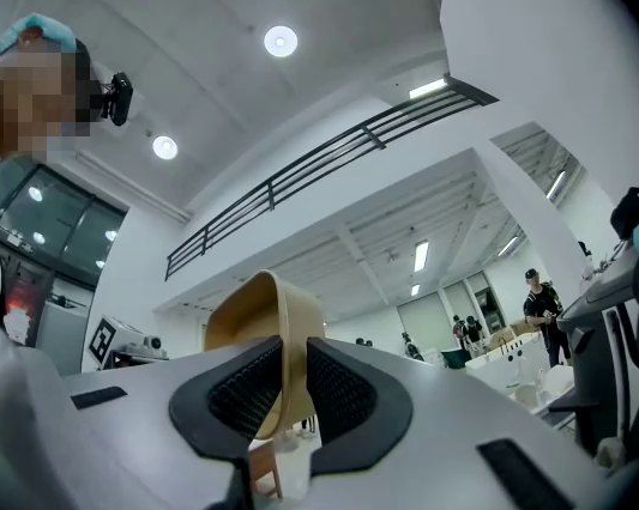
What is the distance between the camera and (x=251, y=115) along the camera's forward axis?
300.0cm

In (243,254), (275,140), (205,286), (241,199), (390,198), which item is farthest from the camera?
(275,140)

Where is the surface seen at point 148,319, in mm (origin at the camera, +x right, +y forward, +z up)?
(-3389, 2618, -1344)

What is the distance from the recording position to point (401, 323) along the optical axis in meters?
5.913

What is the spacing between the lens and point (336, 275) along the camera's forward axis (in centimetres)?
360.2

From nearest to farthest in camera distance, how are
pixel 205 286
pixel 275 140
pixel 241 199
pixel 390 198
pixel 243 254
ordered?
pixel 390 198, pixel 243 254, pixel 205 286, pixel 241 199, pixel 275 140

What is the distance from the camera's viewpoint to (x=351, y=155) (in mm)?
2122

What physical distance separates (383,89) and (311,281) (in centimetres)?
427.7

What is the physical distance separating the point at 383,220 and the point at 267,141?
2.784 meters

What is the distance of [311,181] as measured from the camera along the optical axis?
2232 millimetres

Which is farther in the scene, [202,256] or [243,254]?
[202,256]

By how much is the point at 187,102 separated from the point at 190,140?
84.3 centimetres

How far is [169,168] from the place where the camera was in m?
3.245

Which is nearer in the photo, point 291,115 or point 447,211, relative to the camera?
point 447,211

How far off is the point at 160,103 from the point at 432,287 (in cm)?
897.8

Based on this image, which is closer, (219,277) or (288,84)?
(219,277)

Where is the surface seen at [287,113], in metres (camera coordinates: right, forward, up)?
(-0.596, 3.136, 2.947)

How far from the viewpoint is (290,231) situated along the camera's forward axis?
1.810 m

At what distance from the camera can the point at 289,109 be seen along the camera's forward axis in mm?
3103

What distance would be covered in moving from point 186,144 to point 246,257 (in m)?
3.425

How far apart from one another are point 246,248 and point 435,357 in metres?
6.393

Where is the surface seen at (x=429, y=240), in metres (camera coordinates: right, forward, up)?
(2.060, 3.188, 0.266)

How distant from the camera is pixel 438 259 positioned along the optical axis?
13.381ft
